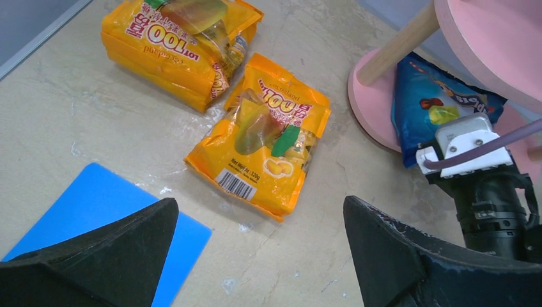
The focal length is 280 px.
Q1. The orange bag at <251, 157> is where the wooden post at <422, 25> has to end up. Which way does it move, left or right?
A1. left

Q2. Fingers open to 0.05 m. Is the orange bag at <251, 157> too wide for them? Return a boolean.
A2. True

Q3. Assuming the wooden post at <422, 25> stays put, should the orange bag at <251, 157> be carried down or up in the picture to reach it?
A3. up

